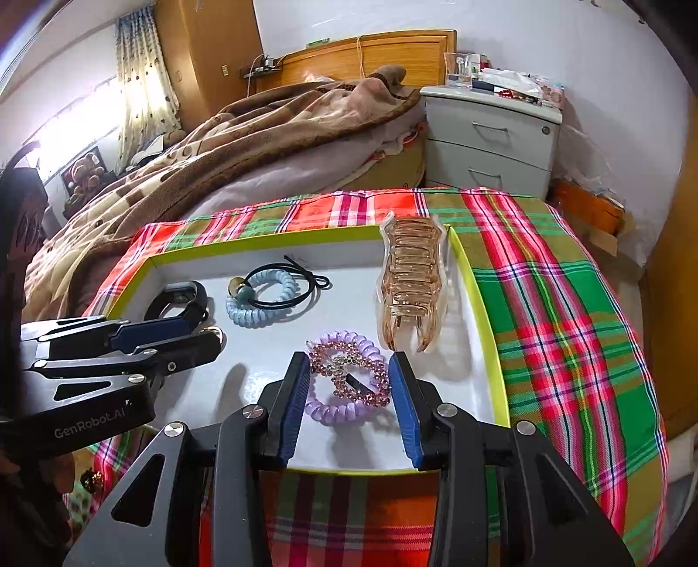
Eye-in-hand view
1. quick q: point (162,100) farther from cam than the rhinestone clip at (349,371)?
Yes
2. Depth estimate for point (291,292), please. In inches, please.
7.3 inches
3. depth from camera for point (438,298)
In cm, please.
11.9 centimeters
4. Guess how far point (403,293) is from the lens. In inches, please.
4.9 inches
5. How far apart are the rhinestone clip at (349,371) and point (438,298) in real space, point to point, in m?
0.060 meters
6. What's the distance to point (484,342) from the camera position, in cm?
11.9 centimeters
